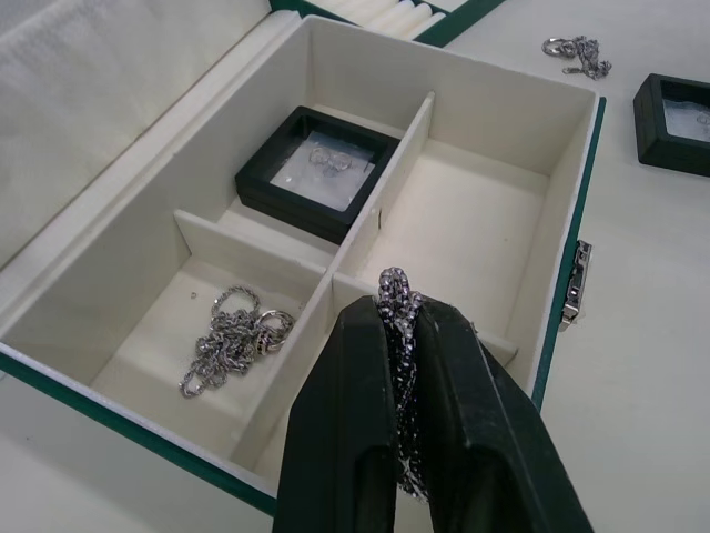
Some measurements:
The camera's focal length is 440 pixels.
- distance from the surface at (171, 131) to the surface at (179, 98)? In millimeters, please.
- Estimated: 19 mm.
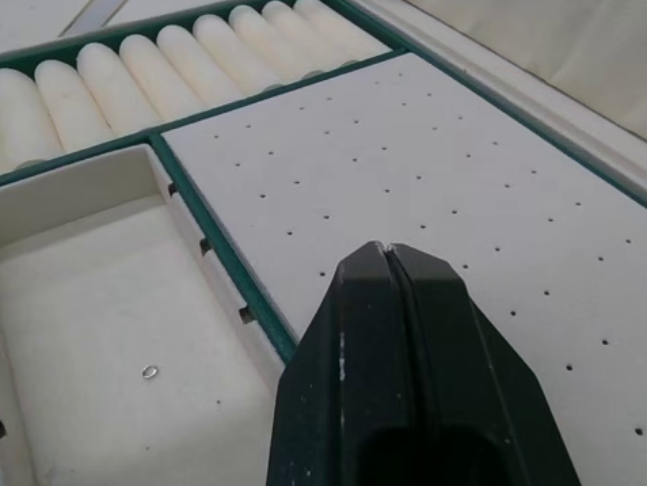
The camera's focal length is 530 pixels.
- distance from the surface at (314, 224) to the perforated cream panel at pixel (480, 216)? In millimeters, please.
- Estimated: 38 mm.
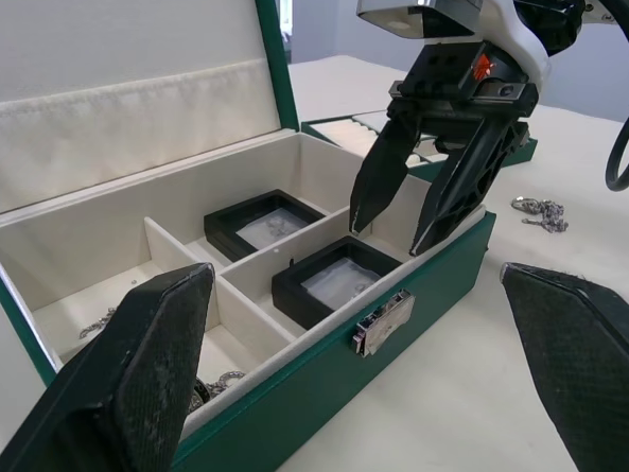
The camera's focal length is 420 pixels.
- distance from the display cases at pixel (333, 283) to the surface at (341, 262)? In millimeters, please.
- Estimated: 20 mm.
